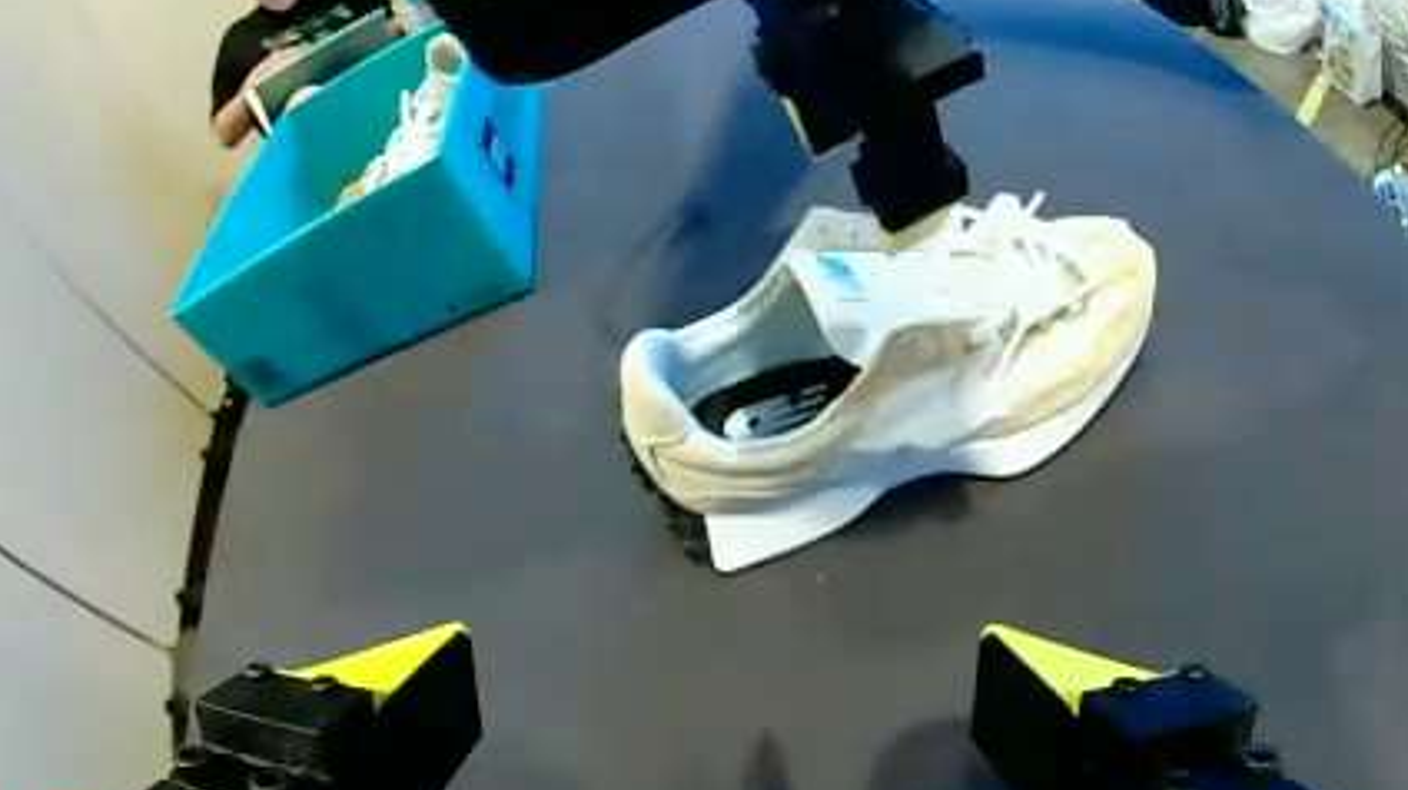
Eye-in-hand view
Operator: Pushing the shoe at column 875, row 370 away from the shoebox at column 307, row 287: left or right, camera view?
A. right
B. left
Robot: A
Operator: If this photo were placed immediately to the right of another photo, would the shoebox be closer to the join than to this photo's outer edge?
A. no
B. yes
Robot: B
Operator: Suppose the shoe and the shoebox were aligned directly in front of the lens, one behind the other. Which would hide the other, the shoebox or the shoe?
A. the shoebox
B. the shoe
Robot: B
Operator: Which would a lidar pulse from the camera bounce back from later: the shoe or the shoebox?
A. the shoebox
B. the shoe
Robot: A
